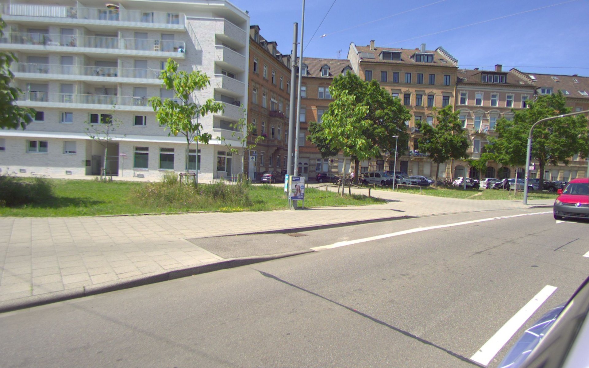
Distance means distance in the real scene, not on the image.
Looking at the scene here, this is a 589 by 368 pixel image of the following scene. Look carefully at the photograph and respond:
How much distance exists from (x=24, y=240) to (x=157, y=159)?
28924 millimetres

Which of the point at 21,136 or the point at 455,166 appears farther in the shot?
the point at 455,166

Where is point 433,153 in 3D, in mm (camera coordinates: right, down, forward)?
(16143, -2912, 34280)

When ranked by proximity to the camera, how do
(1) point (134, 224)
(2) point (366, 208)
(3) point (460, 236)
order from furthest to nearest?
(2) point (366, 208), (3) point (460, 236), (1) point (134, 224)

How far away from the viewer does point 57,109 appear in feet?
104

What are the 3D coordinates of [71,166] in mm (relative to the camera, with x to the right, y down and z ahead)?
(-23318, -1483, 32394)

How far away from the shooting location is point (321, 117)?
17987 mm

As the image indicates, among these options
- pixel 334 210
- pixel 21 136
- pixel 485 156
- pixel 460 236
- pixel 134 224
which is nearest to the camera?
pixel 134 224

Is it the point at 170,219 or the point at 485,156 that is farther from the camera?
the point at 485,156

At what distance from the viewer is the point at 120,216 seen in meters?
8.17

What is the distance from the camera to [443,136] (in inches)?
1294

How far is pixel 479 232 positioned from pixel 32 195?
14452 millimetres

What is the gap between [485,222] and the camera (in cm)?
1091

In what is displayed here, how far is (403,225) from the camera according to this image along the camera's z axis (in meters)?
9.92

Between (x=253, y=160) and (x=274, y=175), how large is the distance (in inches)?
120

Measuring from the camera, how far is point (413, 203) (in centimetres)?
1625

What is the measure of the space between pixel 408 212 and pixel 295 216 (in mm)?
5689

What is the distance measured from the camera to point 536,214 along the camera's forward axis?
1417 centimetres

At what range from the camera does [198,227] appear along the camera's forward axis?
302 inches

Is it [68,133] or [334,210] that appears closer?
[334,210]

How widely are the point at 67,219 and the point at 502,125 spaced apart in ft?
136

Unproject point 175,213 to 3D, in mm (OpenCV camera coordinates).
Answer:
(-3387, 952, 9000)

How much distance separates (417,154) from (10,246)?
164 ft
